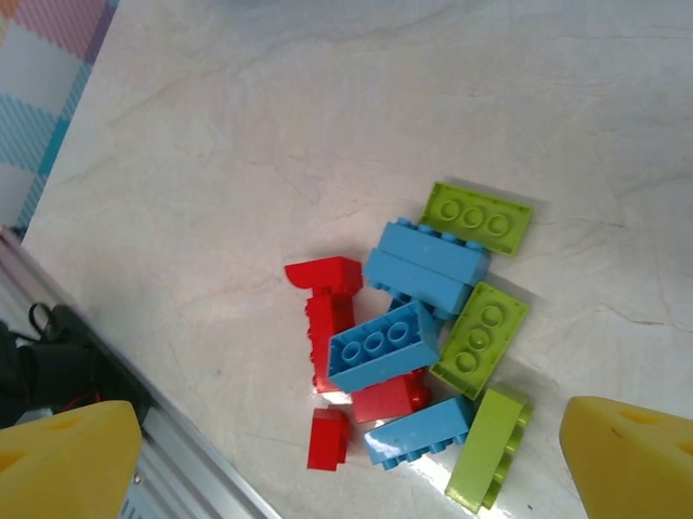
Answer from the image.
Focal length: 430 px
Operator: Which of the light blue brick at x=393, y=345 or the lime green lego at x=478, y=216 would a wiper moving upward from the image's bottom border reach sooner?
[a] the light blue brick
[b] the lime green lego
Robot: [a] the light blue brick
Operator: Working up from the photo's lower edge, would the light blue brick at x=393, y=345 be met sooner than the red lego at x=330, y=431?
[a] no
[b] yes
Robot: [a] no
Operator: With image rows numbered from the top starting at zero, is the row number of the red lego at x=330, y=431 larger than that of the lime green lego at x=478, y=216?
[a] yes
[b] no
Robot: [a] yes
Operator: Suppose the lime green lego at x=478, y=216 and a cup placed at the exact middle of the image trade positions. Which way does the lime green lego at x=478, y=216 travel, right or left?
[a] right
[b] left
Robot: [b] left
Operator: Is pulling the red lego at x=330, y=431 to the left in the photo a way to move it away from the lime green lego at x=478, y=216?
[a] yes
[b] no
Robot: [a] yes
